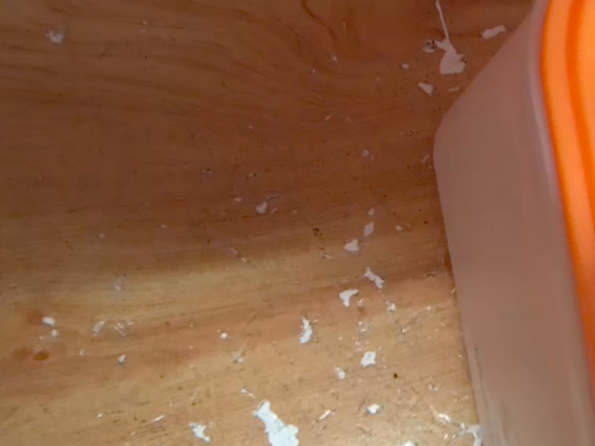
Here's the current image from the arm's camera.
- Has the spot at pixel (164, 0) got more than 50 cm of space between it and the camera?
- No.
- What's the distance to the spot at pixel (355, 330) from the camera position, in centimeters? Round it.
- 19 cm.
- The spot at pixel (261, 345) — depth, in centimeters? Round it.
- 20 cm.
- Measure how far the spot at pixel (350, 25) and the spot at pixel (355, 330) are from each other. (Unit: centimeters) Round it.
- 10 cm.
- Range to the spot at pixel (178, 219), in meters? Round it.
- 0.20 m.
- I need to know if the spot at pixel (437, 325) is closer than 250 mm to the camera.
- Yes.
